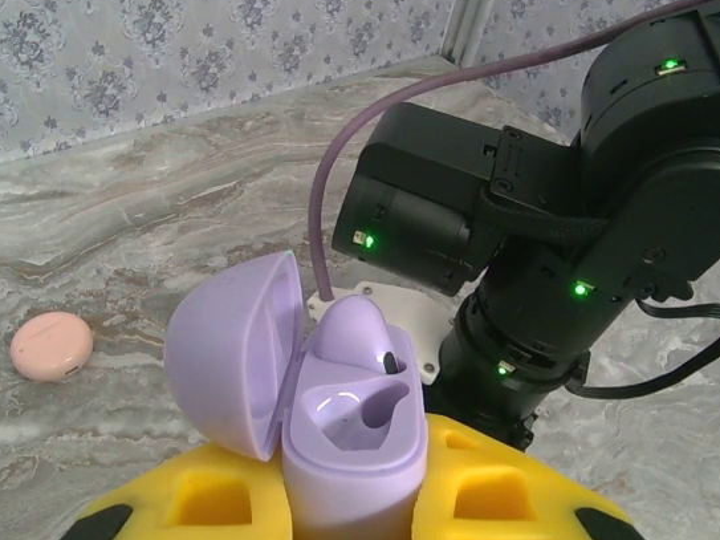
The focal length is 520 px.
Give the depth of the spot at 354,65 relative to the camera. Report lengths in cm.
72.3 cm
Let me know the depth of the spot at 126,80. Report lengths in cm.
51.7 cm
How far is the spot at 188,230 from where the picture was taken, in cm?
45.3 cm
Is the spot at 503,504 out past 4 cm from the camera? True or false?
true
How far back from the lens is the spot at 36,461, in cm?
30.5 cm
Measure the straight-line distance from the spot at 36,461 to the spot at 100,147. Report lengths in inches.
12.4 in
